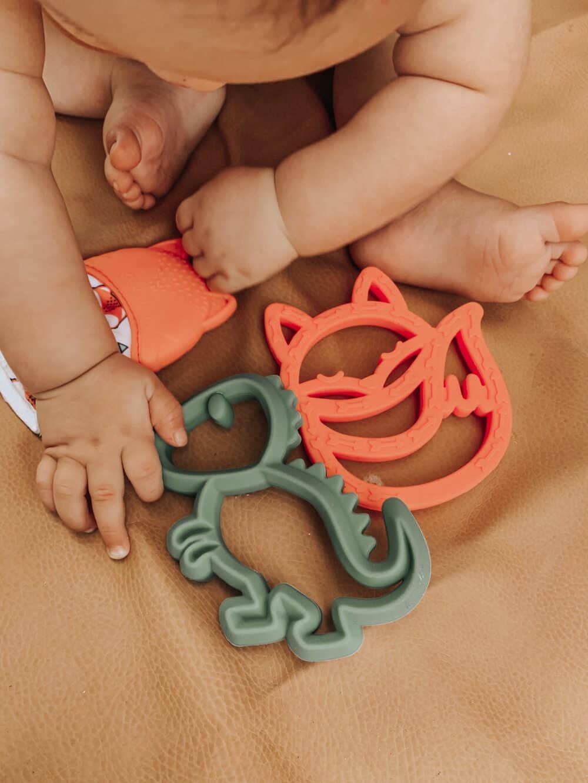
From where this photo was taken, how far away is the green dinosaur teether near (333,510)? Answer in metres.
0.397 meters
From the camera's point of view, which is nearer: the surface at (12,160) or the surface at (190,343)?
the surface at (12,160)
What's the depth to the orange fox teether near (385,397)? Answer in metres.
0.441 meters
What distance separates the surface at (427,229) from the camera? Answer in metres.
0.479 meters
is the surface at (525,262) closer than 0.77 meters to the camera
yes
